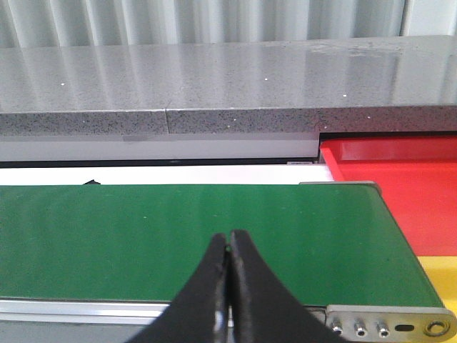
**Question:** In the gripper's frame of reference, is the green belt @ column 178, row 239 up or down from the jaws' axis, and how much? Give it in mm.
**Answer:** The up/down offset of the green belt @ column 178, row 239 from the tool axis, in the gripper's own frame, is 89 mm down.

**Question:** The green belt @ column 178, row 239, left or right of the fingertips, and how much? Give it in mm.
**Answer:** With respect to the gripper tips, the lateral displacement of the green belt @ column 178, row 239 is 43 mm left.

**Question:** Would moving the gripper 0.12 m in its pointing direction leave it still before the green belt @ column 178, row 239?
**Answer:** Yes

